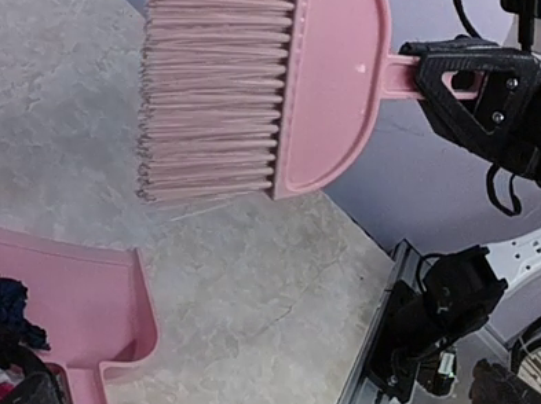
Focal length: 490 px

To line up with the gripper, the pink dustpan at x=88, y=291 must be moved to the right in this image.
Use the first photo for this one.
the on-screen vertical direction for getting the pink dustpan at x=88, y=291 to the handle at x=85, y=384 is down
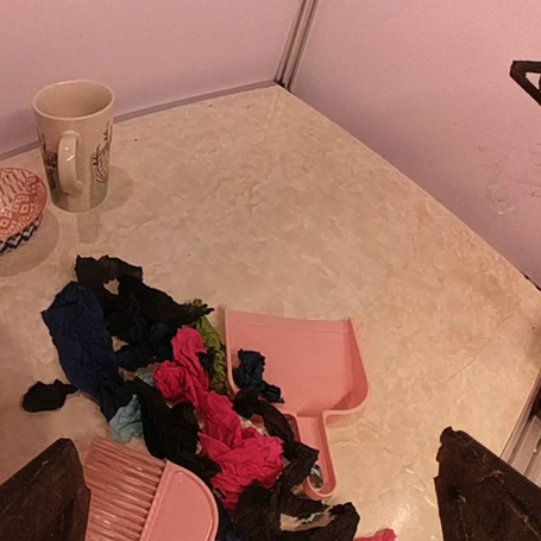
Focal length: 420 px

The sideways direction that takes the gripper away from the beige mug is right.
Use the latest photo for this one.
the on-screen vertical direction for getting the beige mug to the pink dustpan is down
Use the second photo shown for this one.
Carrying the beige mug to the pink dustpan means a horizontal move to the right in the frame.
